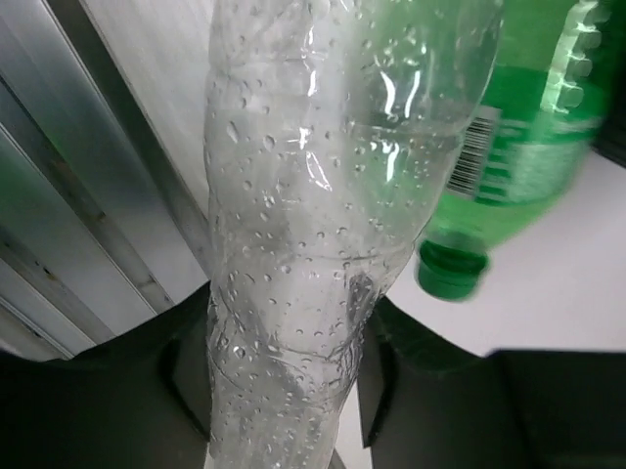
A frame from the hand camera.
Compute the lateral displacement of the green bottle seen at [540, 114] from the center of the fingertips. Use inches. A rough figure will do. right by 3
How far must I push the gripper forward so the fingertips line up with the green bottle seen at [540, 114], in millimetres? 15
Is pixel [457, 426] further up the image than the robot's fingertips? no
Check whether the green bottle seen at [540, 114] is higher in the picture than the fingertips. yes
